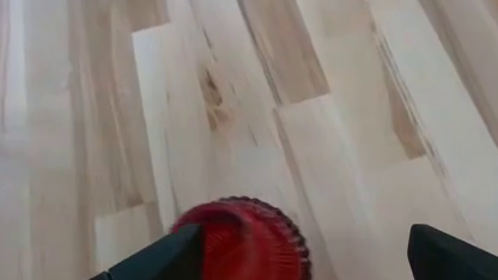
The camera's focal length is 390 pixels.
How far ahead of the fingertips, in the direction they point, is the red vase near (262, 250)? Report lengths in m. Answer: Around 0.027 meters to go.
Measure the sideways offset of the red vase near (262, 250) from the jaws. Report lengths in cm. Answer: That's 1.5 centimeters to the left.
